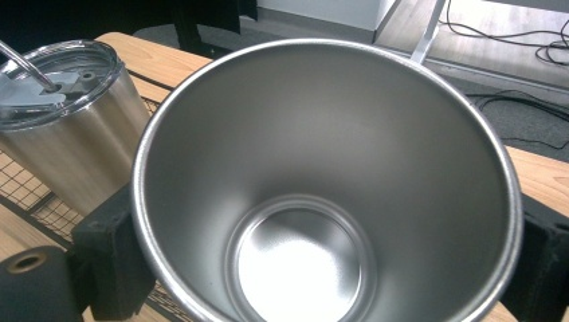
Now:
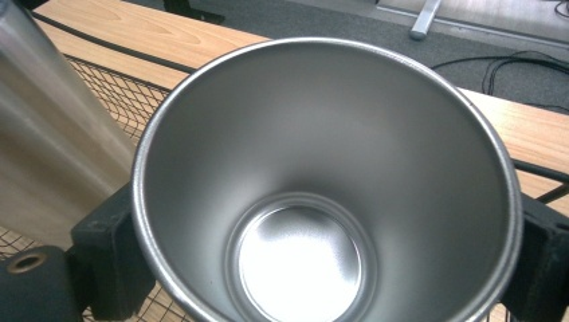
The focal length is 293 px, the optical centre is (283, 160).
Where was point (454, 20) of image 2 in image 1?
[444, 61]
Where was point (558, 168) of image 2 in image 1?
hidden
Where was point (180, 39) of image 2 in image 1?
hidden
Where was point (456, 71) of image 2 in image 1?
hidden
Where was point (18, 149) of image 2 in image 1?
[111, 156]
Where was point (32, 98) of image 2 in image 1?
[125, 123]
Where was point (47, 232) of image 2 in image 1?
hidden
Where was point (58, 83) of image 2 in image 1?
[138, 113]
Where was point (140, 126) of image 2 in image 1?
hidden
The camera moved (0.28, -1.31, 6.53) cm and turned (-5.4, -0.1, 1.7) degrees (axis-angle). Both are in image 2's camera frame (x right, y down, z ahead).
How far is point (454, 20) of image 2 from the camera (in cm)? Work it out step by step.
In image 1: (444, 61)
Lens distortion: small
With the camera's turn undone = (444, 61) rotated by (5.4, 0.1, -1.7) degrees = (447, 24)
Parallax in x = 447 - 454 = -7 px, too small to triangulate
Estimated depth ≈ 144.7 cm
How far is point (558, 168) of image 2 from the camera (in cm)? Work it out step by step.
In image 1: hidden, so can't triangulate
Estimated depth ≈ 24.5 cm
